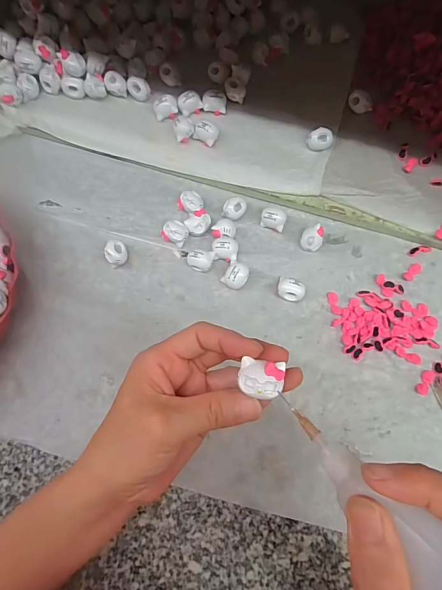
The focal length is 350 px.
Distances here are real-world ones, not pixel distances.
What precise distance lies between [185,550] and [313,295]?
0.804 feet

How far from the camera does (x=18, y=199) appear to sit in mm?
374

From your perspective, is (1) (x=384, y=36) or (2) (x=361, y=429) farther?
(1) (x=384, y=36)

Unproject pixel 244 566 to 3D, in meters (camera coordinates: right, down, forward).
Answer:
(0.019, 0.214, 0.279)

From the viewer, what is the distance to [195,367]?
0.750ft

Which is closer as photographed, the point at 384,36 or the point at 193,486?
the point at 193,486

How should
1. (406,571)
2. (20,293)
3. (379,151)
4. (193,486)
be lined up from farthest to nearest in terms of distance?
(379,151) → (20,293) → (193,486) → (406,571)

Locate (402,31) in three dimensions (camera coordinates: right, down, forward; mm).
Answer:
(208, -303, 407)

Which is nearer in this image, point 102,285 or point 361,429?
point 361,429

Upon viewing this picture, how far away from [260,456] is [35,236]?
11.96 inches

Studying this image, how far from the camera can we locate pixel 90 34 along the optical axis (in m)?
0.401

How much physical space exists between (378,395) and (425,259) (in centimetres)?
15.2

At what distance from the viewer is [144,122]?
15.48 inches

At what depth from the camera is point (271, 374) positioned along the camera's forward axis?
195mm

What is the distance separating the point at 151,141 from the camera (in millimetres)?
390

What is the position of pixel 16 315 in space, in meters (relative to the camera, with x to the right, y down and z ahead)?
(-0.192, 0.019, 0.333)

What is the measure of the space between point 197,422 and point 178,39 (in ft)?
1.426

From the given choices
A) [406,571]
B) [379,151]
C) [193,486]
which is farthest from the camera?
[379,151]

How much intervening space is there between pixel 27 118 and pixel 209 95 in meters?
0.200

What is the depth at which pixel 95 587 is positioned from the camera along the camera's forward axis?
0.273 metres

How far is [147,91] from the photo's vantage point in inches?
15.51

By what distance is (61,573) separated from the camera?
0.690 ft

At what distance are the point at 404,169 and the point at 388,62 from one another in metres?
0.140
